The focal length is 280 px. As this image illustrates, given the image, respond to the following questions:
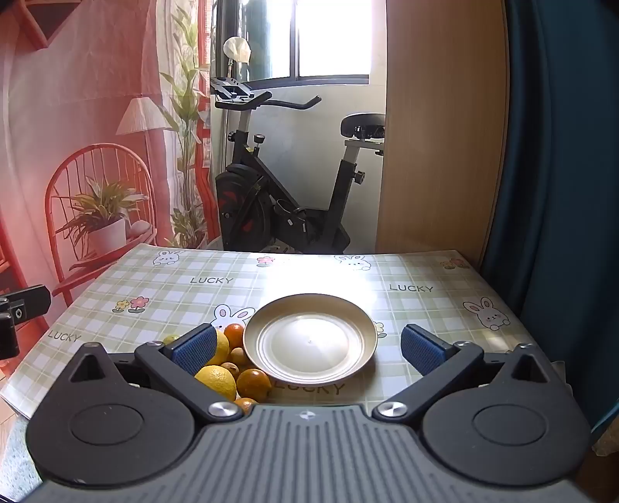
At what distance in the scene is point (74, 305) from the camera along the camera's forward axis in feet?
1.505

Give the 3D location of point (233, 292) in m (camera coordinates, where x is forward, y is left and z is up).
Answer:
(0.534, 0.138, -0.070)

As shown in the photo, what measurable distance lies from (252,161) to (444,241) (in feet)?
3.127

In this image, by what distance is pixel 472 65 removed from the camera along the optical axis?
47.5 centimetres

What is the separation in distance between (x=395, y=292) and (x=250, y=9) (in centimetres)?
192.1

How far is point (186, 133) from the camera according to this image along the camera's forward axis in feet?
3.347

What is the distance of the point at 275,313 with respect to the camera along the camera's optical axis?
0.457m

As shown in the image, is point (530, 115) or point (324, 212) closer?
point (530, 115)

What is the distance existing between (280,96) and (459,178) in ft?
3.668

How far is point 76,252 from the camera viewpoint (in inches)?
24.40

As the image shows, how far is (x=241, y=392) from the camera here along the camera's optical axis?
1.004 ft

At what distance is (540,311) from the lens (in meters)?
0.393

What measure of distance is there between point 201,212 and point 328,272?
88.7 cm

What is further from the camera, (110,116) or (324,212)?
(324,212)

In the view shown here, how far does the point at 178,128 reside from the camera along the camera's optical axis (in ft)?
3.128

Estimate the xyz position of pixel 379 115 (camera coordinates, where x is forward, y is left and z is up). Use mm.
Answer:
(859, -241, 462)

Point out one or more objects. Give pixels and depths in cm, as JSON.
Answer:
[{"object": "large yellow citrus", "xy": [217, 380], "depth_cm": 29.2}, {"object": "plate", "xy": [309, 339], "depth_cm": 41.8}, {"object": "checked tablecloth", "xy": [162, 286], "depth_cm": 54.4}, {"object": "orange", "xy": [253, 384], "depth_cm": 31.0}]

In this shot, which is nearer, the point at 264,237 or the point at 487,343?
the point at 487,343
